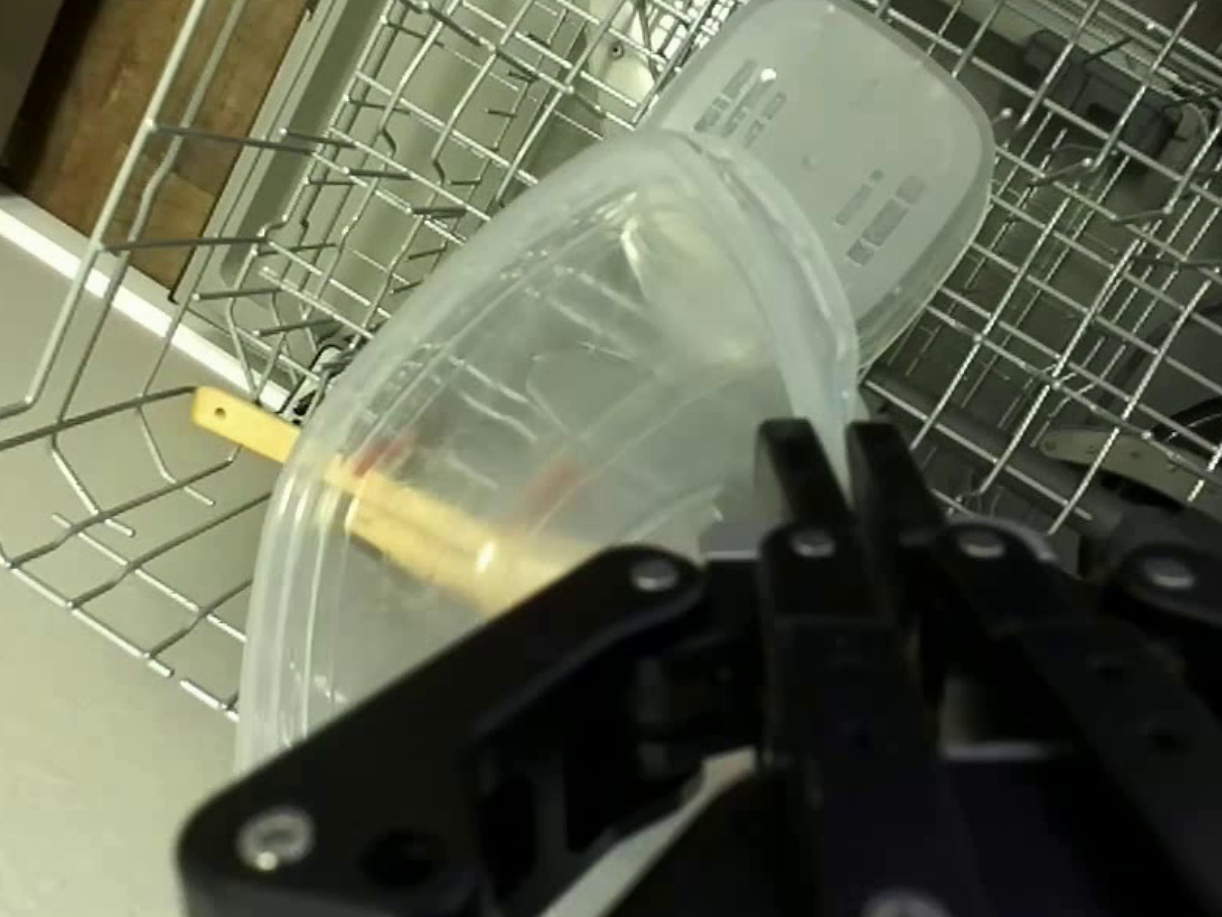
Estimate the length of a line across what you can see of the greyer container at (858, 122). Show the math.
Actual size ≈ 14.7 cm
Edges: (718, 33), (953, 268)
Size in the image = √((953 − 718)² + (268 − 33)²) = 332 px
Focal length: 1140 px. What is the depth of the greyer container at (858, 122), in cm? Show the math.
Distance from the camera = focal length × actual size ÷ size in the image = 1140 × 14.7 ÷ 332 = 50.5 cm
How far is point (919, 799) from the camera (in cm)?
8.1
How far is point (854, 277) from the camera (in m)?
0.50
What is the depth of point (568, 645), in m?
0.11
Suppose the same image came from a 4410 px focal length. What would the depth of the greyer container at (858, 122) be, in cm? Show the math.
Distance from the camera = focal length × actual size ÷ size in the image = 4410 × 14.7 ÷ 332 = 195.3 cm
